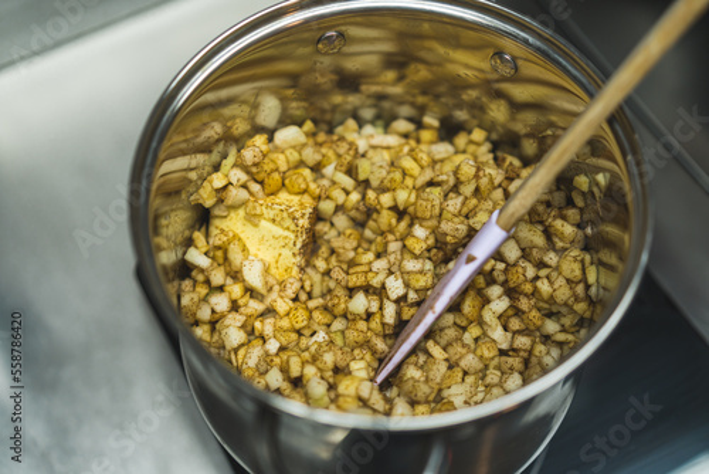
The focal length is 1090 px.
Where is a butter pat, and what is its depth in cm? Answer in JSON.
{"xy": [272, 232], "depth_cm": 54.9}
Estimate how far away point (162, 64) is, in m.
0.620
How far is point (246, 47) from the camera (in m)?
0.500
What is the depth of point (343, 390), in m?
0.489
